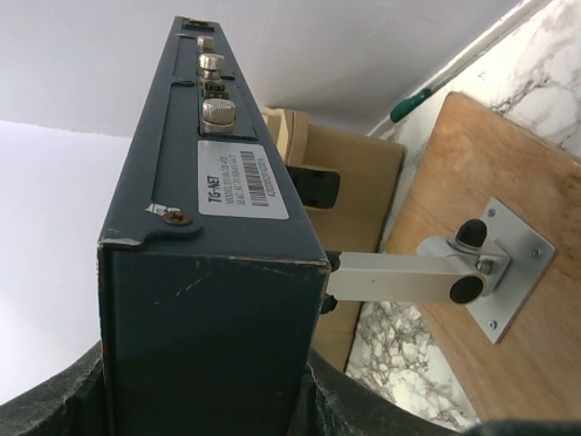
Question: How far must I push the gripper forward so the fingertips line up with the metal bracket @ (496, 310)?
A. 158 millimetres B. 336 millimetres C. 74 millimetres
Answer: A

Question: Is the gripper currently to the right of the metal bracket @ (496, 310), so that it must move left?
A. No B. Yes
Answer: A

